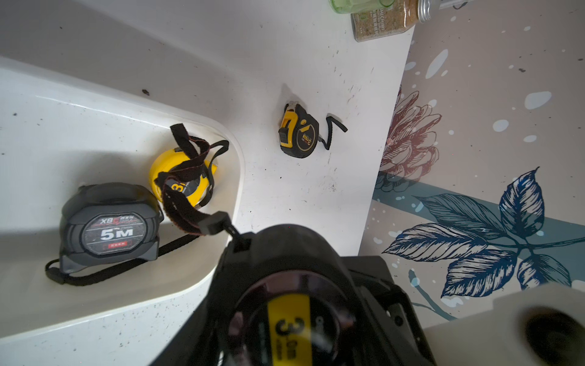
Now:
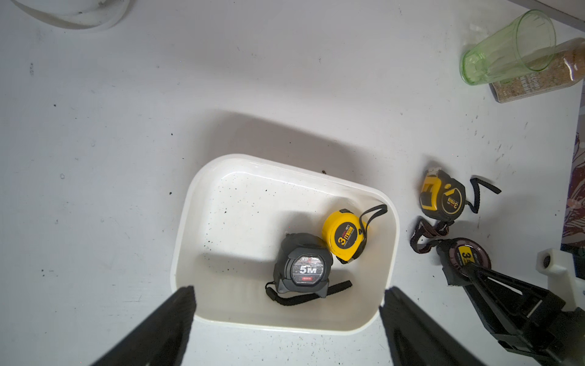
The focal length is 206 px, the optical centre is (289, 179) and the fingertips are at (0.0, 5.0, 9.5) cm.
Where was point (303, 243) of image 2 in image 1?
[102, 199]
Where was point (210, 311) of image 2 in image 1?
out of view
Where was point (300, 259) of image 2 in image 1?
[97, 222]
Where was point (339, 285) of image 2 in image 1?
[179, 240]
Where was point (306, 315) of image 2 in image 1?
[129, 286]
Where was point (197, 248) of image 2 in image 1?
out of view
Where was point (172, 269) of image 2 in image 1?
out of view
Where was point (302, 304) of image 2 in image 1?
[119, 275]
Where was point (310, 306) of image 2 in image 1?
[135, 273]
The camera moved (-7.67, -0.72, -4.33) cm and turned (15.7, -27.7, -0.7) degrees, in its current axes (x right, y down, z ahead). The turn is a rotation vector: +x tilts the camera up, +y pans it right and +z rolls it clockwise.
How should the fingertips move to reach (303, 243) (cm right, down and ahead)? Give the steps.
In image 1: (102, 199)
Lens distortion: small
With the camera's turn undone = (102, 199) rotated by (-15.7, 27.7, 0.7) degrees = (230, 246)
Parallax in x = 230 - 303 = -73 px
Pixels from centre = 230 - 289 = -59 px
Depth = (focal length × move right - pixels from centre × move ahead) / parallax = (206 × (-7.67) - (-59) × (-4.33)) / (-73) = (-1580.02 - 255.47) / (-73) = -1835.49 / (-73) = 25.1 cm
Right of the camera ≈ 1.7 cm
Down from the camera ≈ 7.4 cm
Offset = (right, down, depth) - fingertips = (1.7, 7.4, 25.1) - (0.0, 5.0, 9.5) = (1.7, 2.4, 15.6) cm
If I closed now, would that point be between the fingertips? no
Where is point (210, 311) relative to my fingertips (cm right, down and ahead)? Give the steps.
In image 1: out of view, so can't triangulate
Depth by eye ≈ 21.4 cm
Right of the camera ≈ -8.3 cm
Down from the camera ≈ 12.9 cm
Offset = (right, down, depth) - fingertips = (-8.3, 12.9, 21.4) - (0.0, 5.0, 9.5) = (-8.3, 7.9, 11.9) cm
If I closed now, would that point be between the fingertips? no
